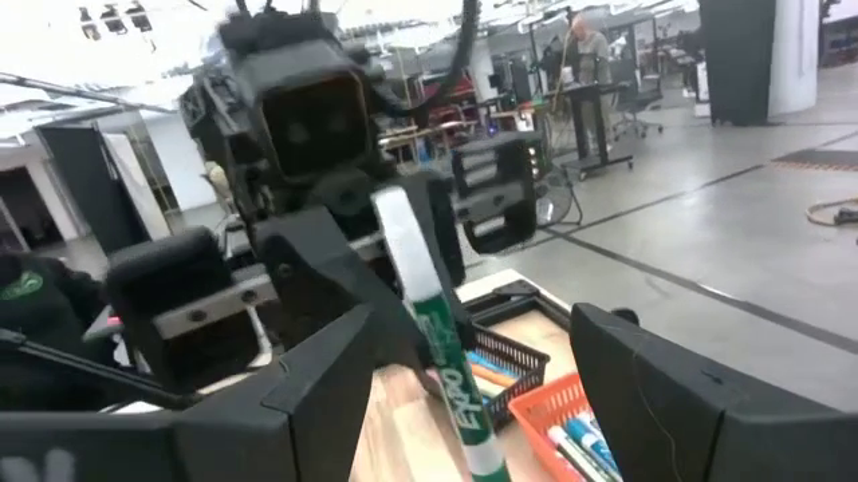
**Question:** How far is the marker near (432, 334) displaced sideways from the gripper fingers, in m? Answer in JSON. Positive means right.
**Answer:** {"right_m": -0.01}

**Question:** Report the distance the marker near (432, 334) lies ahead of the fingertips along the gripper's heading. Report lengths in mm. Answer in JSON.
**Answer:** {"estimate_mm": 5}

